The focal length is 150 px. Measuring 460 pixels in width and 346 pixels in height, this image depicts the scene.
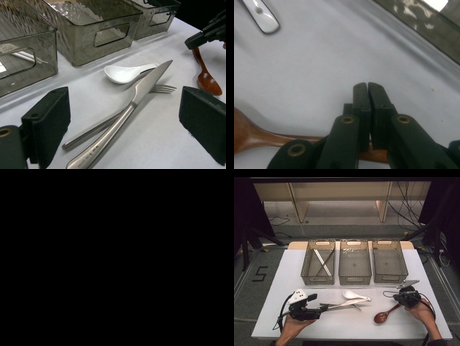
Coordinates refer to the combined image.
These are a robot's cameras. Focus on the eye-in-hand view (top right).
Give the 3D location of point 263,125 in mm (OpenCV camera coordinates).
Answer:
(-65, 32, 122)

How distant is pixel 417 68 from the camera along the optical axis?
0.138 meters

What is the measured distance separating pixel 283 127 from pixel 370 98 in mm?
77

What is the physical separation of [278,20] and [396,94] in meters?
0.132

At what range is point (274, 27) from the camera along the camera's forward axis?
144 mm

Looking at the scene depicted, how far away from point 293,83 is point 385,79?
0.080m

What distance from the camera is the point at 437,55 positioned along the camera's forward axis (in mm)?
142

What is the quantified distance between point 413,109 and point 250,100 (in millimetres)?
135

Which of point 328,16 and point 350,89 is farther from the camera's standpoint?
point 328,16

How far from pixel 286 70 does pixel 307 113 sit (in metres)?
0.043

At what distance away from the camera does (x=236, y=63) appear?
13.8 cm

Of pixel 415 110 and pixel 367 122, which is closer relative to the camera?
pixel 367 122

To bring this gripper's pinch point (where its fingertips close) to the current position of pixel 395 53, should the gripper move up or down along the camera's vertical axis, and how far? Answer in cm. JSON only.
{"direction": "up", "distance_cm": 3.5}

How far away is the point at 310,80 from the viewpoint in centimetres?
13.4

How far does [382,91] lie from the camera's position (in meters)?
0.089

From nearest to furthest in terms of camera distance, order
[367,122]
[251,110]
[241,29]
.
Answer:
[367,122] < [251,110] < [241,29]

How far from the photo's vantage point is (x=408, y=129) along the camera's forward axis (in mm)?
62

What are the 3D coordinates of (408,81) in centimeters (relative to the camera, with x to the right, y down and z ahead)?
(5.5, -0.3, 13.4)

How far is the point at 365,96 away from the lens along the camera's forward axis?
0.086m

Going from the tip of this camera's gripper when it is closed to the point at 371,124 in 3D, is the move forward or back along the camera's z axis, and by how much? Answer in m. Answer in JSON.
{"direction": "back", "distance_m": 0.034}

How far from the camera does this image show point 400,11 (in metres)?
0.142

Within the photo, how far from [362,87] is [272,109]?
7.8 cm

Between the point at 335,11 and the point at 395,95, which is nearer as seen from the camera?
the point at 395,95

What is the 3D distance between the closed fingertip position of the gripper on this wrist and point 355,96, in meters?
0.027

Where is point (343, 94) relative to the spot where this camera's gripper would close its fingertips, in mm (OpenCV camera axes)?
(-16, 1, 19)

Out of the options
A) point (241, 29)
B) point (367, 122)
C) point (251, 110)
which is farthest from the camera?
point (241, 29)

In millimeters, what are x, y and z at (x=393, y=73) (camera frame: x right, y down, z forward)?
(42, -10, 136)
